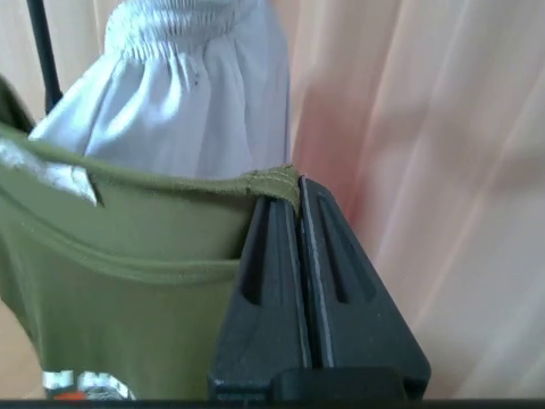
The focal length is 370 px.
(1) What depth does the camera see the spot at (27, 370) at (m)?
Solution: 0.929 metres
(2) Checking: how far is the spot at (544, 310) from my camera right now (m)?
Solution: 0.498 metres
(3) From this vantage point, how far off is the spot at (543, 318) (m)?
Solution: 0.503 metres
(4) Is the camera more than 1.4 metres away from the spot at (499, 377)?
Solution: no
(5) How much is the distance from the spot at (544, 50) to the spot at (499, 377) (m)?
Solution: 0.483 metres
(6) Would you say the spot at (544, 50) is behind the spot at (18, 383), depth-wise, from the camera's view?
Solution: no
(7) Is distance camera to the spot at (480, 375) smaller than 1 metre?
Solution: yes
